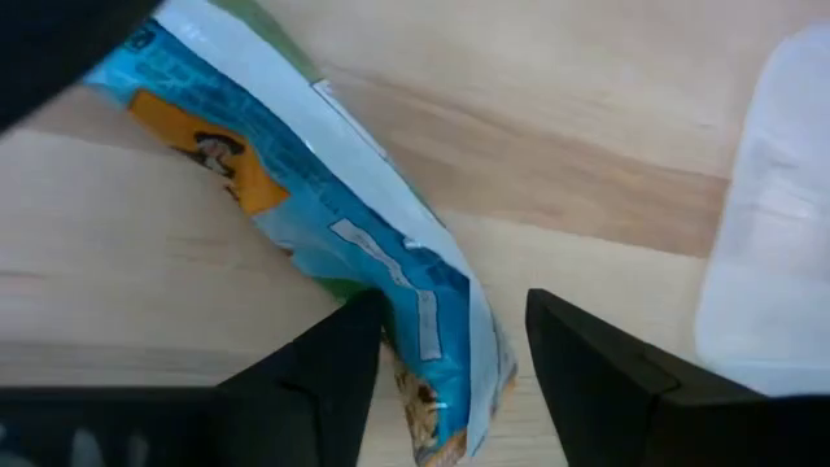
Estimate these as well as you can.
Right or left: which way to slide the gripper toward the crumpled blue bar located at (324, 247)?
Left.
